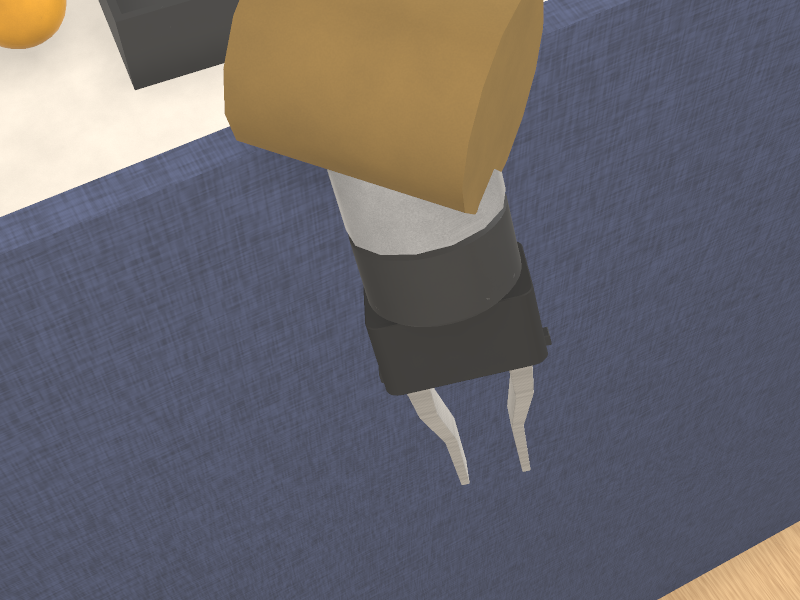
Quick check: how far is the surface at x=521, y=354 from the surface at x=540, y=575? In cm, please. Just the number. 76.5
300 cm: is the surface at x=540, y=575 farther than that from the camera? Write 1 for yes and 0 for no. 0
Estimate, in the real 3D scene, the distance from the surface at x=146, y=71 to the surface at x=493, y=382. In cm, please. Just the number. 38.5
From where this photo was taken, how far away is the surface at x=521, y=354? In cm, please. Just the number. 56.8
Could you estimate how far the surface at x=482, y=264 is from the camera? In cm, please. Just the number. 53.2
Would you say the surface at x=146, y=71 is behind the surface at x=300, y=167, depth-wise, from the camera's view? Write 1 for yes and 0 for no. 1
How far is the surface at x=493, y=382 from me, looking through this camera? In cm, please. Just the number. 86.1
